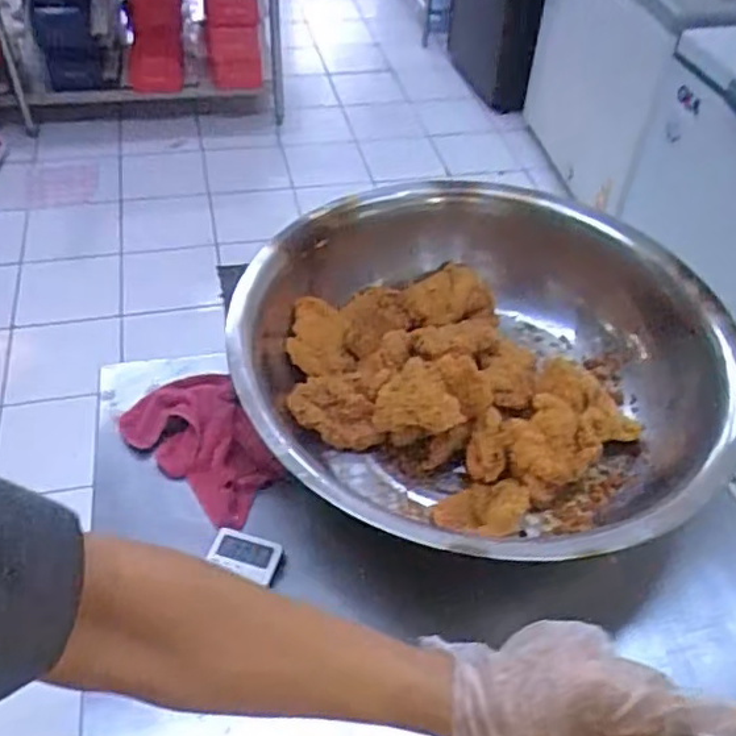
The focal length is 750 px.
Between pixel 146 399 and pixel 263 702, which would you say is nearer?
pixel 263 702

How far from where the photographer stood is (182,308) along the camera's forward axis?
2781mm

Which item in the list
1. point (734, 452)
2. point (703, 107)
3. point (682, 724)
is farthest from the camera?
point (703, 107)

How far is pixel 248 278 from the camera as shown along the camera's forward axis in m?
0.899

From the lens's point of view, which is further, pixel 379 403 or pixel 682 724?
pixel 379 403

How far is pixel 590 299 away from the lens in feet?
3.177

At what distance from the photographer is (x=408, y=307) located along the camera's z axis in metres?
1.024

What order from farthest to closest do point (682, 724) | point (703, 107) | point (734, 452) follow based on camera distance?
point (703, 107)
point (734, 452)
point (682, 724)

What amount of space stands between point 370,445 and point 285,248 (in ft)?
0.865

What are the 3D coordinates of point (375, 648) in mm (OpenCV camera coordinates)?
(5, 167, 445)

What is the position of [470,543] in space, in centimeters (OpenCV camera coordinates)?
(8.6, 14.7, 62.3)

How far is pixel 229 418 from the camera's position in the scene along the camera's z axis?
34.50 inches

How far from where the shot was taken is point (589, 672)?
1.455 ft

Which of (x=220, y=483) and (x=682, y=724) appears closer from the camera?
(x=682, y=724)

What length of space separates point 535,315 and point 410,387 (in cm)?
27.0

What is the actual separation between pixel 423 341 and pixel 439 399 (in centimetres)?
15.0

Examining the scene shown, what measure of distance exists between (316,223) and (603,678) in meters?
0.704

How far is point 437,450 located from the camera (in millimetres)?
858

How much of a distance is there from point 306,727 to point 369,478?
283mm

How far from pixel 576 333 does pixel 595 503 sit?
0.761 ft

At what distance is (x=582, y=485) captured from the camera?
2.835ft

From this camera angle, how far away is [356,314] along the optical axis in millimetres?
1007

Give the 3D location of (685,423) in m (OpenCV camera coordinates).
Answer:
(0.366, 0.064, 0.851)
